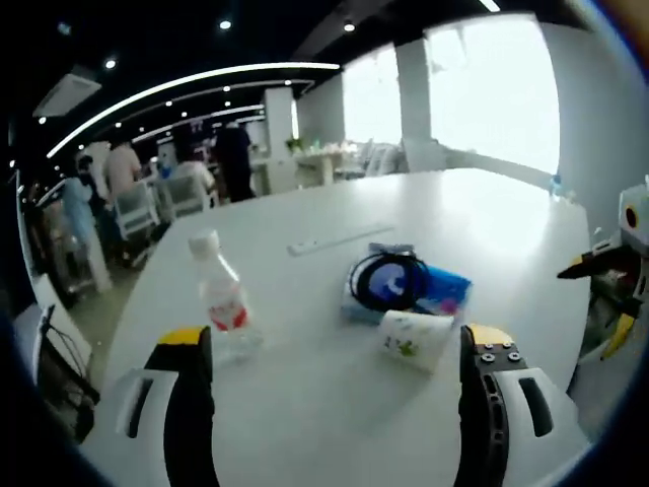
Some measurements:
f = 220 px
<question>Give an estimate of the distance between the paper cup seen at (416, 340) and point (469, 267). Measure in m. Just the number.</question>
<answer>0.273</answer>
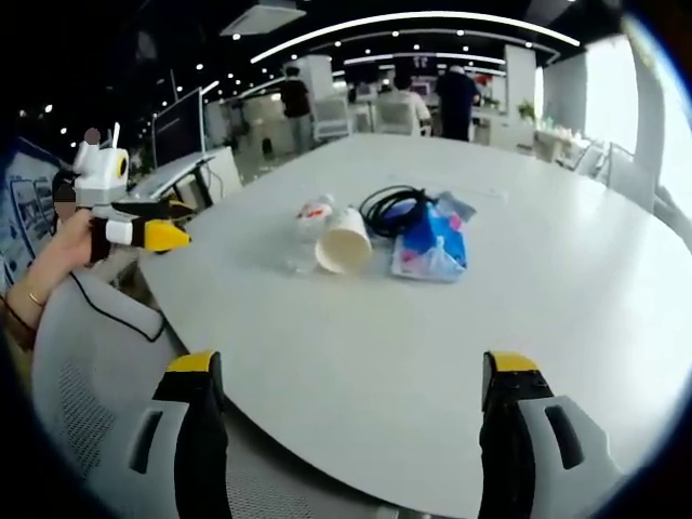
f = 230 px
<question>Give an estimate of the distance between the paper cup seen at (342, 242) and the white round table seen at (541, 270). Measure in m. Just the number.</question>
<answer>0.301</answer>
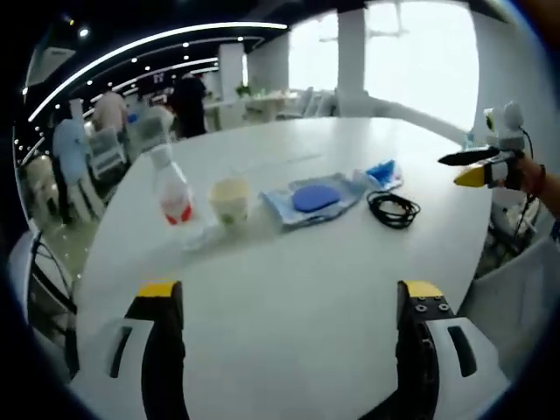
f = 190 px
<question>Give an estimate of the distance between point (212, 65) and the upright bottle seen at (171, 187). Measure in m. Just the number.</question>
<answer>6.612</answer>
